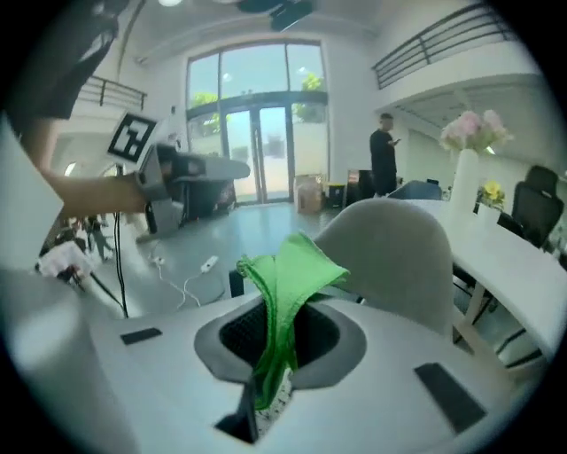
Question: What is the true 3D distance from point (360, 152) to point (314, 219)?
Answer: around 2.10 m

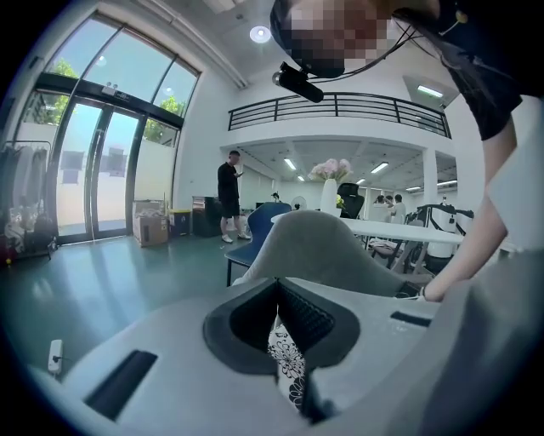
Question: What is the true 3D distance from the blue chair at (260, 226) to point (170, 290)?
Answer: around 1.04 m

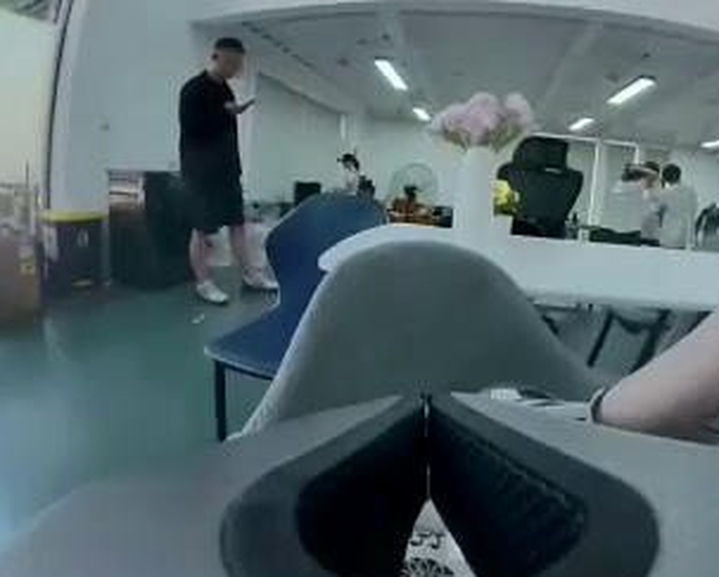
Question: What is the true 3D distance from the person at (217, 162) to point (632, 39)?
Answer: around 3.90 m

